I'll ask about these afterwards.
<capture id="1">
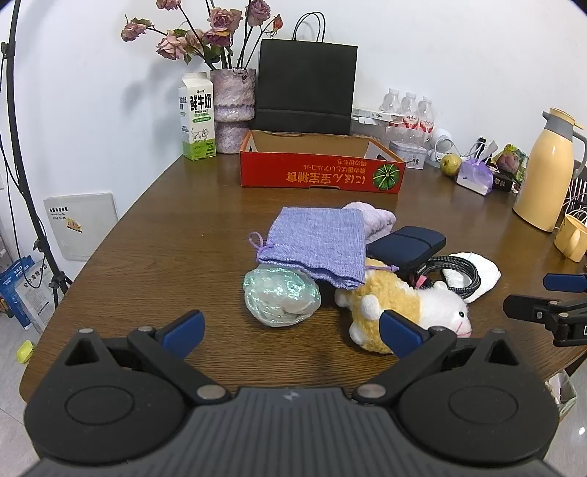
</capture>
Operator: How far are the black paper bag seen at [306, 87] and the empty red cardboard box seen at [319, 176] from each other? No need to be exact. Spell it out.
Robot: Thirty centimetres.
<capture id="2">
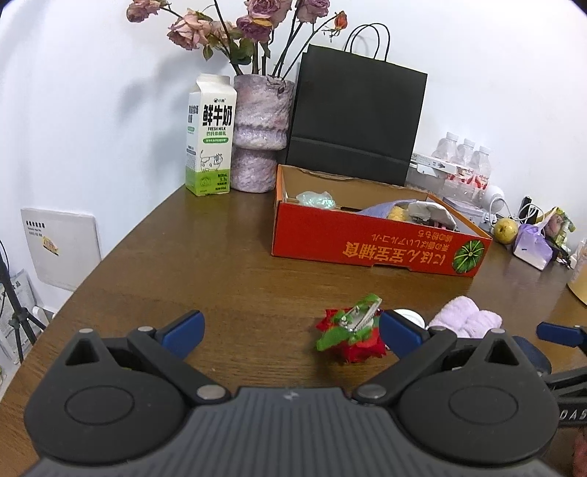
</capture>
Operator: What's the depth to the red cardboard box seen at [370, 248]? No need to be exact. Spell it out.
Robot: Thirty-three centimetres.
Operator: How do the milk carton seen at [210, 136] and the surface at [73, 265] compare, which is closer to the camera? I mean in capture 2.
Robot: The milk carton seen at [210, 136].
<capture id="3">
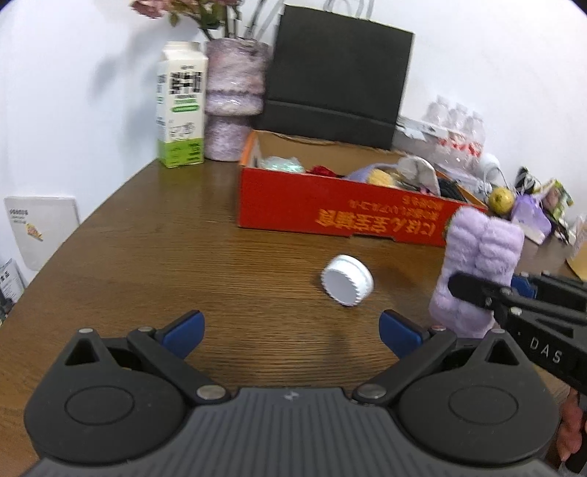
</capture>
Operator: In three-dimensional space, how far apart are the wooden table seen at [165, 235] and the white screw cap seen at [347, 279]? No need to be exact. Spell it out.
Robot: Nineteen centimetres.
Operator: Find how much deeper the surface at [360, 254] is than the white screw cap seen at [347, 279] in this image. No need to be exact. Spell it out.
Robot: Nine centimetres.
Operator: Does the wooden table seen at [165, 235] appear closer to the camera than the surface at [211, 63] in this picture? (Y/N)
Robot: Y.
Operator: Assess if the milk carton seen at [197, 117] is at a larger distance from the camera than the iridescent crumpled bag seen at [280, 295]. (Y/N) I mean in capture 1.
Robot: Y.
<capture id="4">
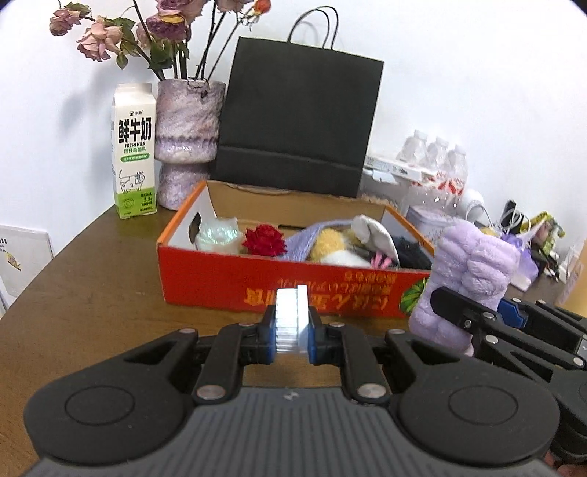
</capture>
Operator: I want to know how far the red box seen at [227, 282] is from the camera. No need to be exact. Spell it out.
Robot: Twenty-five centimetres.
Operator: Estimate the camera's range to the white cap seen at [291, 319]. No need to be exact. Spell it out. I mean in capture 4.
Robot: Thirteen centimetres.
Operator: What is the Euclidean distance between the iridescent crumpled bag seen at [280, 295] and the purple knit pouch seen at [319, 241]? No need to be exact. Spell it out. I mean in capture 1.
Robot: Seven centimetres.
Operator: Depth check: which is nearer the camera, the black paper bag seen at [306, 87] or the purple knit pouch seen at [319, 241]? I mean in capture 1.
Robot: The purple knit pouch.
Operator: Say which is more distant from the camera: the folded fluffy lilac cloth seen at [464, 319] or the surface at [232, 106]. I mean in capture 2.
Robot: The surface at [232, 106].
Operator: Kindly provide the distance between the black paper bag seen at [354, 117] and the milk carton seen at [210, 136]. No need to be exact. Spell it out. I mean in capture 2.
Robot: Twenty-seven centimetres.
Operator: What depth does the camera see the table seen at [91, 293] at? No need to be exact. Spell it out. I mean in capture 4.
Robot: Twenty-five centimetres.
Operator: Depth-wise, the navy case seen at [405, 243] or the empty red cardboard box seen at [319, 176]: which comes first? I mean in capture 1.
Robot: The navy case.
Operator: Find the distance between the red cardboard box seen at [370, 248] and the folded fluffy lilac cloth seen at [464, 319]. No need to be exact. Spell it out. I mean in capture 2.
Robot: Sixteen centimetres.
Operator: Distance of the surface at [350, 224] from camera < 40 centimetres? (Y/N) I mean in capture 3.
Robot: Y.
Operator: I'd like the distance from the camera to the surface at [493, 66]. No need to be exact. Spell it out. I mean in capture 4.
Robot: Forty-five centimetres.
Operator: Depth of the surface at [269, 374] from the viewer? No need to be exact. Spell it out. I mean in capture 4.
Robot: Twenty-one centimetres.
